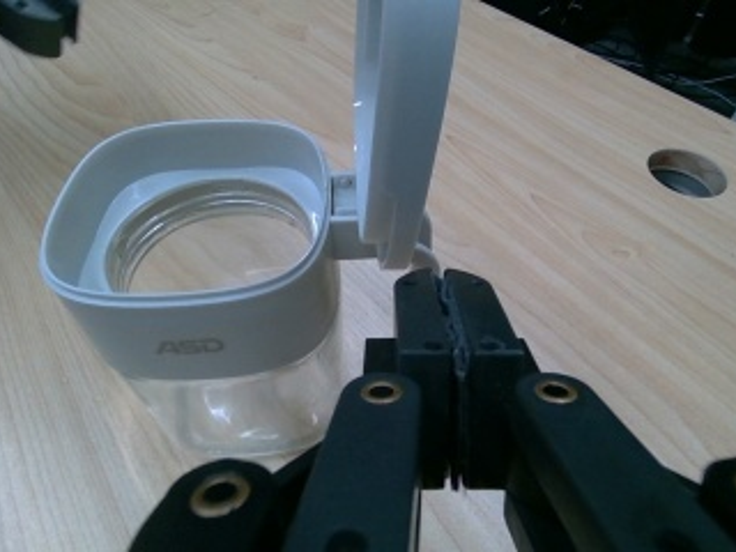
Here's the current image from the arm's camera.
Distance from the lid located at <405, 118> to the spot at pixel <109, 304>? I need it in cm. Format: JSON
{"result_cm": 8.1}
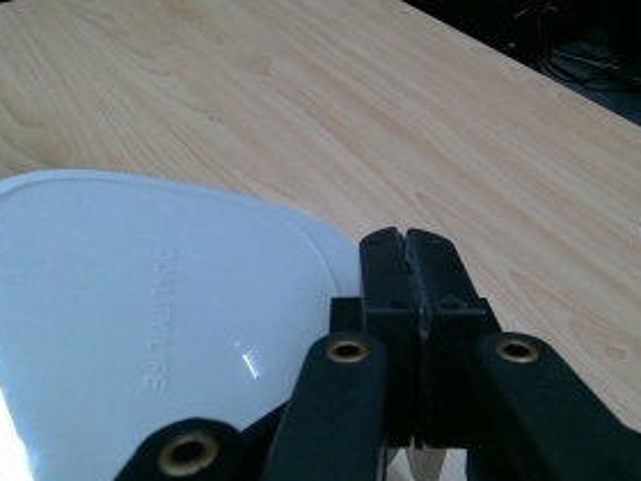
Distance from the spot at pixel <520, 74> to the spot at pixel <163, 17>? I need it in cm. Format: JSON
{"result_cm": 31.8}
